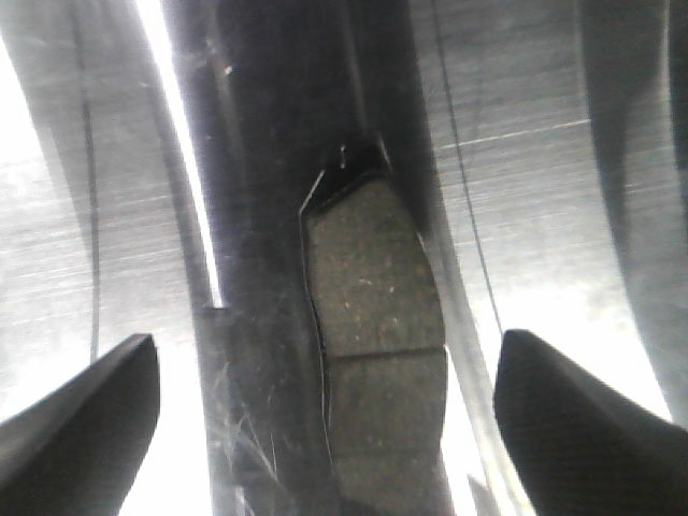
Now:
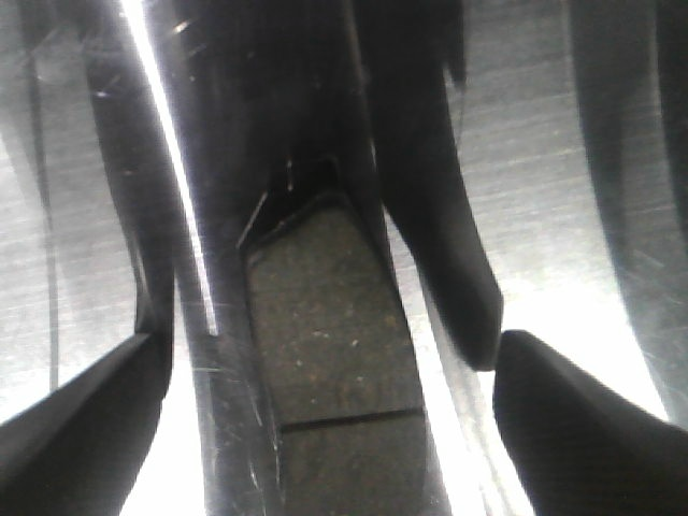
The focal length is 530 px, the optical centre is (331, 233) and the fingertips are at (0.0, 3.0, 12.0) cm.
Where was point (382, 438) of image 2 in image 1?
[411, 371]
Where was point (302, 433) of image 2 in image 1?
[347, 366]
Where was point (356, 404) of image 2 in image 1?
[391, 342]
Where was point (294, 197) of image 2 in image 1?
[346, 173]
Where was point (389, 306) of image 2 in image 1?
[420, 260]
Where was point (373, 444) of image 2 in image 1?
[404, 377]
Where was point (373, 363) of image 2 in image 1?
[406, 307]
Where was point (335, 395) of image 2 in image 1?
[375, 333]
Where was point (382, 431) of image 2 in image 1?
[412, 366]
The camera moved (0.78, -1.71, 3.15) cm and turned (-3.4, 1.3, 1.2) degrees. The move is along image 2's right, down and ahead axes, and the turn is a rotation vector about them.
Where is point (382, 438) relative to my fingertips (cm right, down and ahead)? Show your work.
Same point in image 1: (411, 371)
Lens distortion: small
Without the rotation = (411, 371) rotated by (3.4, -1.3, -1.2) degrees = (400, 336)
Disparity in y = 336 - 438 = -102 px
Pixels from centre = 336 - 233 = 103 px
Depth = (focal length * move down - pixels from centre * move ahead) / disparity = (530 * (-1.71) - 103 * 3.15) / (-102) = (-906.3 - 324.45) / (-102) = -1230.75 / (-102) = 12.1 cm
Right of the camera = (x - centre x) * depth / focal length = (382 - 331) * 12.1 / 530 = 1.2 cm
Down from the camera = (y - centre y) * depth / focal length = (438 - 233) * 12.1 / 530 = 4.7 cm
From the fingertips = (right, down, depth) - fingertips = (1.2, 4.7, 12.1) - (0.0, 3.0, 12.0) = (1.2, 1.7, 0.1) cm
Between the fingers? maybe
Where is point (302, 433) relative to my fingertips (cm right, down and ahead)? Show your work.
Same point in image 1: (347, 366)
Lens distortion: small
Without the rotation = (347, 366) rotated by (3.4, -1.3, -1.2) degrees = (337, 333)
Disparity in y = 333 - 433 = -100 px
Pixels from centre = 333 - 233 = 100 px
Depth = (focal length * move down - pixels from centre * move ahead) / disparity = (530 * (-1.71) - 100 * 3.15) / (-100) = (-906.3 - 315) / (-100) = -1221.3 / (-100) = 12.2 cm
Right of the camera = (x - centre x) * depth / focal length = (302 - 331) * 12.2 / 530 = -0.7 cm
Down from the camera = (y - centre y) * depth / focal length = (433 - 233) * 12.2 / 530 = 4.6 cm
From the fingertips = (right, down, depth) - fingertips = (-0.7, 4.6, 12.2) - (0.0, 3.0, 12.0) = (-0.7, 1.6, 0.2) cm
Between the fingers? maybe
